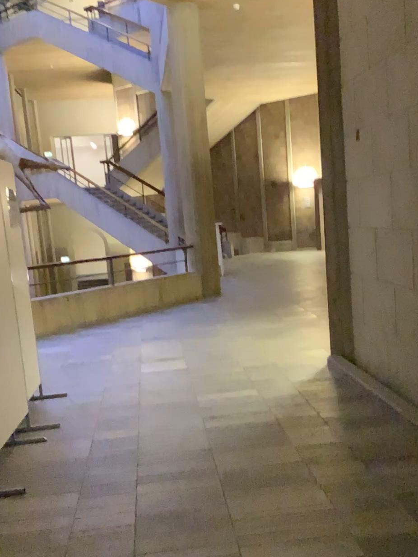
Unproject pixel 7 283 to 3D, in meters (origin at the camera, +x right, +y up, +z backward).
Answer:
(-1.26, -0.03, -4.57)

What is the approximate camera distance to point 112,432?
4.86 m

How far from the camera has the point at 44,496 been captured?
3.81m

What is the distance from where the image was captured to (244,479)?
150 inches

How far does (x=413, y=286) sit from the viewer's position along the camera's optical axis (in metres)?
4.67

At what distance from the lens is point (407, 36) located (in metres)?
4.73

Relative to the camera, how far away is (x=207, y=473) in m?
3.97

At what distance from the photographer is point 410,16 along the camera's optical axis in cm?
466

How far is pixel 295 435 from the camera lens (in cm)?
446

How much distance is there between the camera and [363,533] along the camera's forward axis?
3051mm
